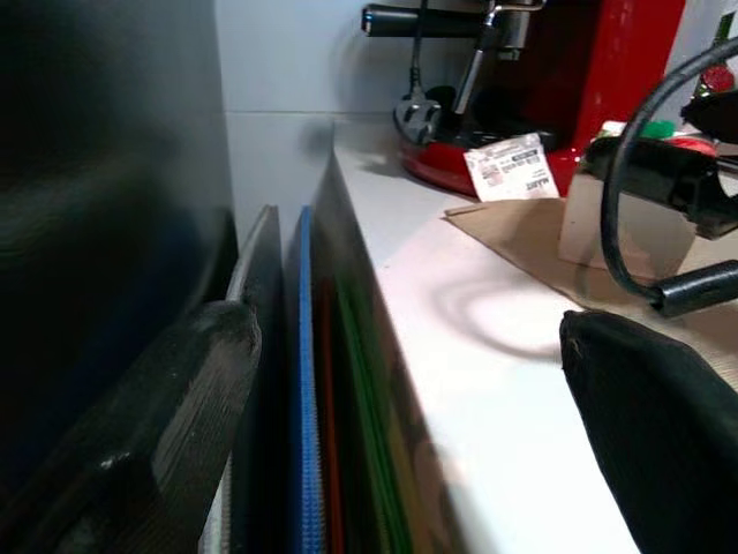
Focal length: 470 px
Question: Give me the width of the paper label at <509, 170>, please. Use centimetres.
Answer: 7.1 cm.

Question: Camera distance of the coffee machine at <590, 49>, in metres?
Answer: 0.404 m.

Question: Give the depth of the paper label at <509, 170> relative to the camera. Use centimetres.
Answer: 41.7 cm.

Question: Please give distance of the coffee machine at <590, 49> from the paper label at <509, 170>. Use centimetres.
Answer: 12.4 cm.

